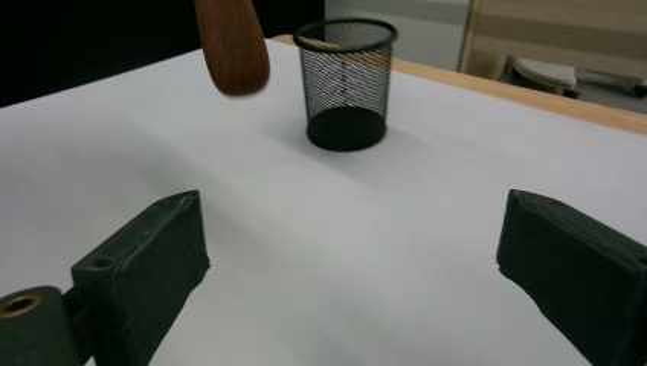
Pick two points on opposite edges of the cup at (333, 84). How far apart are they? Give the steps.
True size ≈ 7.4 cm
Opposite edges: (304, 84), (388, 84)
Apparent size = 388 − 304 = 84 px
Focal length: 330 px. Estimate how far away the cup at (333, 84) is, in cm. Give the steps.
Depth = focal length × true size ÷ apparent size = 330 × 7.4 ÷ 84 = 29.1 cm
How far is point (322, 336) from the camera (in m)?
0.180
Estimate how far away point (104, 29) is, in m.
0.885
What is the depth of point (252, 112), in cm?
39.0
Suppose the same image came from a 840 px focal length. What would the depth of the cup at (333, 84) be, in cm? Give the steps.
Depth = focal length × true size ÷ apparent size = 840 × 7.4 ÷ 84 = 74.0 cm
